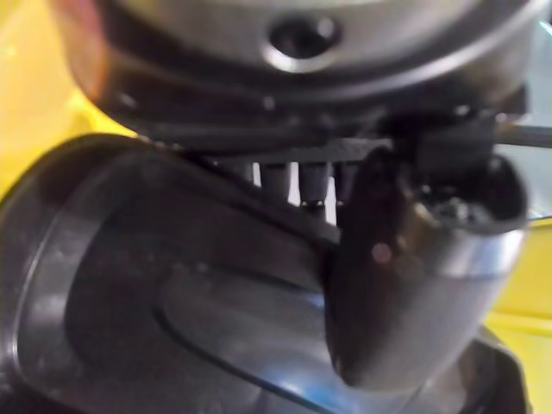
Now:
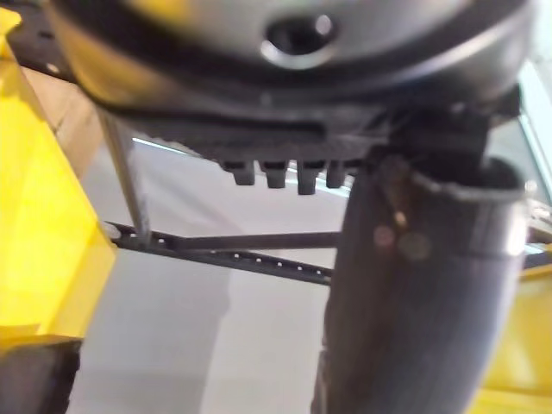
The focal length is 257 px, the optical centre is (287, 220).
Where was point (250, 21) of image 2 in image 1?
moved
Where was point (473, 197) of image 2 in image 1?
moved
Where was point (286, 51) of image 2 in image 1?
moved
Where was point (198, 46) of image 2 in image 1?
on the gripper
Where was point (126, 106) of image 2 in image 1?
on the gripper
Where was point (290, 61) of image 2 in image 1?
moved
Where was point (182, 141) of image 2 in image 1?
on the gripper
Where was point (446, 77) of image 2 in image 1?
on the gripper
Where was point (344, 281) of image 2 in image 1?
on the gripper
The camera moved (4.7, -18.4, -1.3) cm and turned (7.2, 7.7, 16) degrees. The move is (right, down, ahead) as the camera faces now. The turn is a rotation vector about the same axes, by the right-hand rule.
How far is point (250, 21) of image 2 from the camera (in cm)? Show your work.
Same point in image 1: it moved, so can't triangulate
Depth ≈ 4.2 cm
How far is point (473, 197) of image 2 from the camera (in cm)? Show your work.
Same point in image 1: it moved, so can't triangulate
Depth ≈ 4.7 cm
